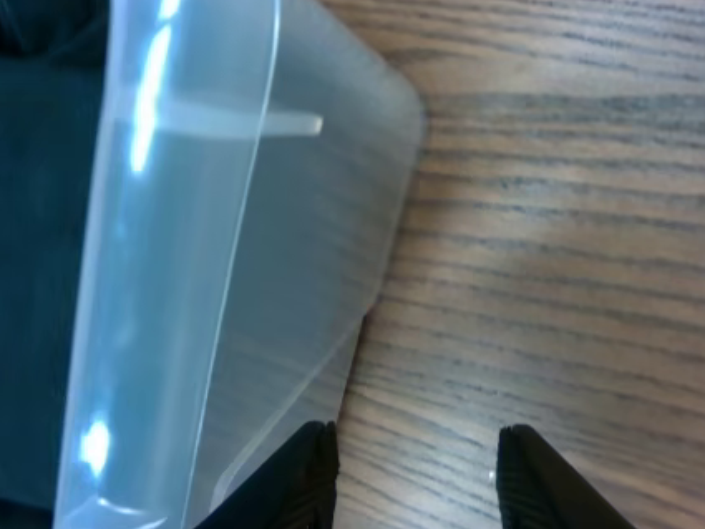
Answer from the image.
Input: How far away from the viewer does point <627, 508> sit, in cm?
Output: 17.3 centimetres.
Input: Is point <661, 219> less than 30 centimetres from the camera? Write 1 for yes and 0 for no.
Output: 1
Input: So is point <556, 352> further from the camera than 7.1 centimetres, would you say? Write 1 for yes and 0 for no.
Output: 1
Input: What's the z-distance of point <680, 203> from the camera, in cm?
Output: 14.9 centimetres.
